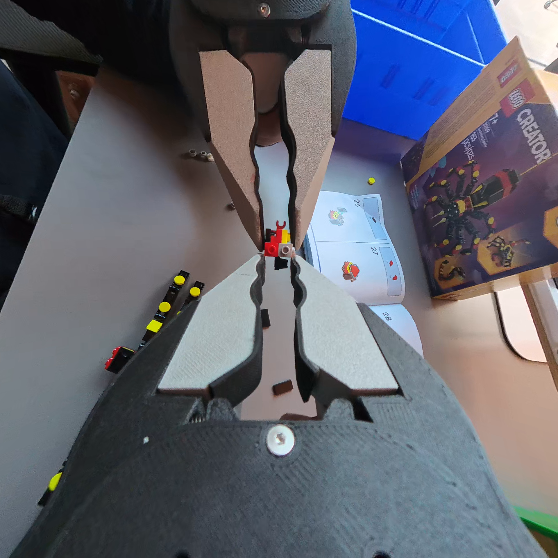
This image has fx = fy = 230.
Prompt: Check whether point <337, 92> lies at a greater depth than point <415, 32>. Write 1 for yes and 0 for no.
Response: 0

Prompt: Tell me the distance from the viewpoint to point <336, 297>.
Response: 3.9 inches.

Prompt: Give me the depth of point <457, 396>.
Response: 9.4 inches.

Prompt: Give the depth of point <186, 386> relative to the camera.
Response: 2.5 inches.

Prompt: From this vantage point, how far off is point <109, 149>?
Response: 8.8 inches.

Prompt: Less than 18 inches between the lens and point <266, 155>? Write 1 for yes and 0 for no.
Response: 1

